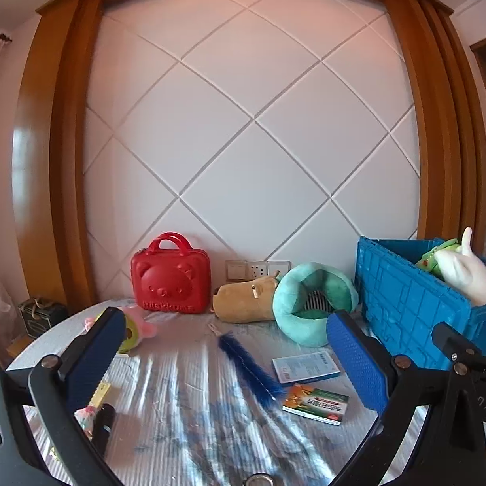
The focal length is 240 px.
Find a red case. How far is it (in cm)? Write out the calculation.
Position in the image: (170, 279)
Endpoints: (131, 272), (210, 272)
Span in the image = 210 - 131 = 79 px
Actual span ≈ 29.9 cm
Distance = focal length · actual span / span in the image = 240 · 29.9 / 79 = 90.8 cm
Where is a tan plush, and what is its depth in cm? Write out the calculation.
Position in the image: (236, 304)
Endpoints: (244, 282), (247, 321)
Span in the image = √((247 - 244)² + (321 - 282)²) = 39 px
Actual span ≈ 13.8 cm
Distance = focal length · actual span / span in the image = 240 · 13.8 / 39 = 84.9 cm
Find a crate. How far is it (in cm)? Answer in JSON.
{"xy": [403, 299], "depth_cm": 46.8}
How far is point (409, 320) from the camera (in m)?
0.43
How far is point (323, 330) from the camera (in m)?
0.64
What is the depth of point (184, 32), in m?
0.79
